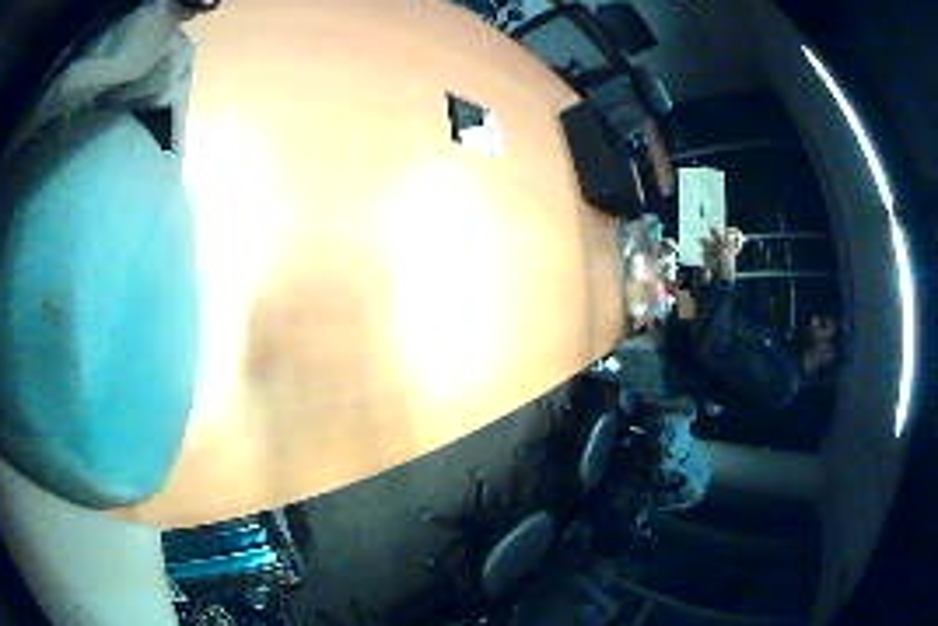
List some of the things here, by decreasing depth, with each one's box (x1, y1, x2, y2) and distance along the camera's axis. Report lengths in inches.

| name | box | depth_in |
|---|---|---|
| black chair | [578, 409, 620, 493] | 58.4 |
| black chair | [480, 511, 556, 602] | 41.8 |
| black monitor | [560, 101, 644, 217] | 27.3 |

